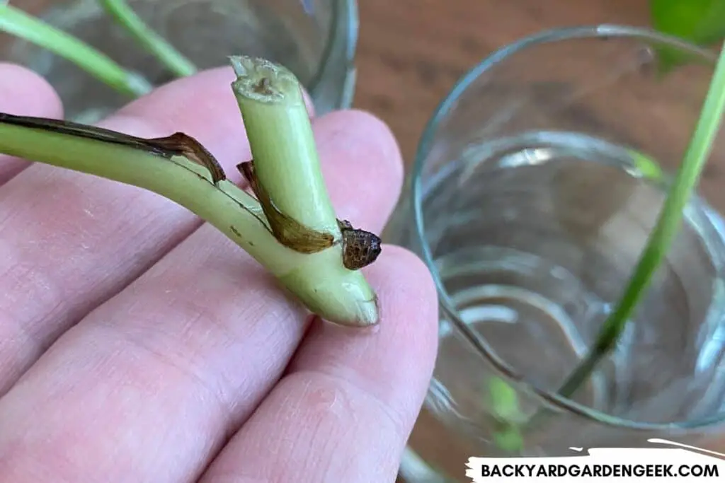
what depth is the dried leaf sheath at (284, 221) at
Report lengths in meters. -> About 0.132 m
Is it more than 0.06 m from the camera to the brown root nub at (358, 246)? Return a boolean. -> True
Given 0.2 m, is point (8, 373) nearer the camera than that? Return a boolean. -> True
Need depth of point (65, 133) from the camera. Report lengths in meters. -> About 0.132 m
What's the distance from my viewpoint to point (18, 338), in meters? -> About 0.142 m
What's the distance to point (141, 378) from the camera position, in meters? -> About 0.134 m
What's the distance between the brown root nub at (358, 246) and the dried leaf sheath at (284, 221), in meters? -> About 0.009 m
